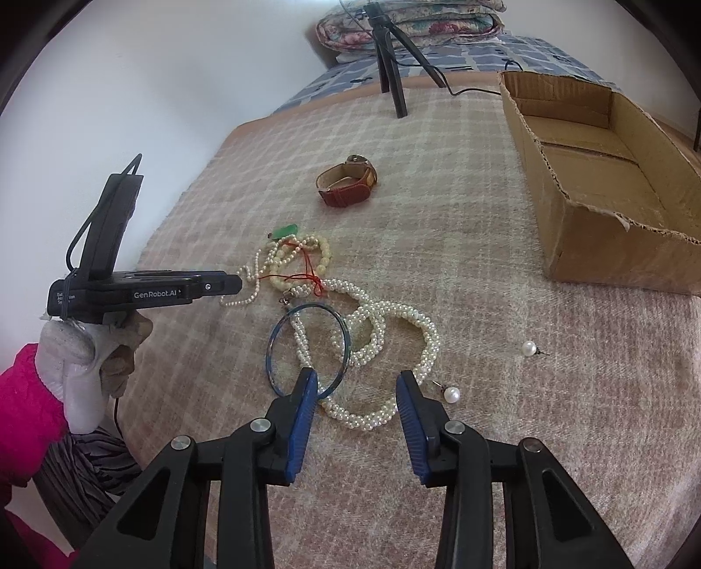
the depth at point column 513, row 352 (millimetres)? That's 130 mm.
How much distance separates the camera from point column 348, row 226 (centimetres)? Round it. Looks like 22 cm.
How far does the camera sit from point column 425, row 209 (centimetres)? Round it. Roughly 20 cm.
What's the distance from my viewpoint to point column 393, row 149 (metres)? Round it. Its depth is about 0.26 m.
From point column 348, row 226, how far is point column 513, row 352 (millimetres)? About 163 mm.
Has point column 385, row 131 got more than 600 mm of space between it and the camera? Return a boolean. False
